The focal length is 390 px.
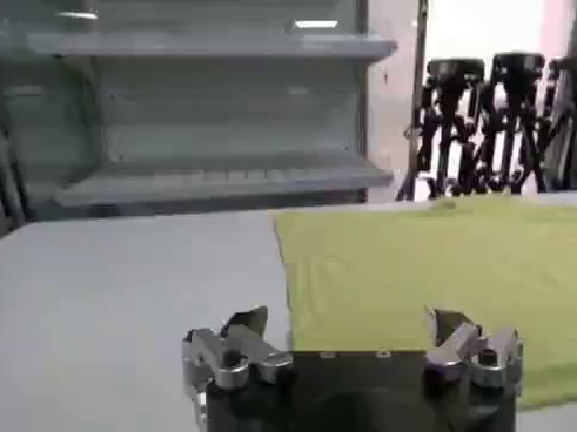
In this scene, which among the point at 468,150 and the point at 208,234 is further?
the point at 468,150

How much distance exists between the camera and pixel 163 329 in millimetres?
351

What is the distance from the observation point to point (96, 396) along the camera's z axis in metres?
0.281

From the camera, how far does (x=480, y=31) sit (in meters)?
1.565

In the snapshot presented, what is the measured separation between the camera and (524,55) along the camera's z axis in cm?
120.4

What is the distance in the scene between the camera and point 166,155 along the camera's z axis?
1.384 meters

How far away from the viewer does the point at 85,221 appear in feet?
2.068

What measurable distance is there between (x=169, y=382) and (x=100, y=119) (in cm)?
124.6

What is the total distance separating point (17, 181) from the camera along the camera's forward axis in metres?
0.922

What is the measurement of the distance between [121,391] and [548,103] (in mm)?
1732

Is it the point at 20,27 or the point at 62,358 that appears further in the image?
the point at 20,27

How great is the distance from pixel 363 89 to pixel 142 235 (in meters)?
1.057

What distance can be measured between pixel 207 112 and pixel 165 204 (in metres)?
0.356

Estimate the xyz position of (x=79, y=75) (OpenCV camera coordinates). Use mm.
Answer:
(-636, -429, 1248)

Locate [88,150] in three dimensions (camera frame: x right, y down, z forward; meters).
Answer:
(-0.631, -0.207, 1.294)

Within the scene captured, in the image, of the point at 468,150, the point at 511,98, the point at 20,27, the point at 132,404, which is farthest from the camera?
the point at 511,98

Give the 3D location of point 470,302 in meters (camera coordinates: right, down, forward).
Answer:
(0.178, 0.084, 0.363)

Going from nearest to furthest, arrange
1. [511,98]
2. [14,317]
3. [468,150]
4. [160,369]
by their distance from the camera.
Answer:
[160,369], [14,317], [468,150], [511,98]

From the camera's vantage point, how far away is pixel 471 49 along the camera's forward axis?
5.191 ft

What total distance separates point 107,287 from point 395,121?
1.258m

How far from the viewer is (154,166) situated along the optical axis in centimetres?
127.5

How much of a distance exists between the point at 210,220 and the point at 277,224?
11.0 cm

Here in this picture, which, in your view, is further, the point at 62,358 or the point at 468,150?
the point at 468,150
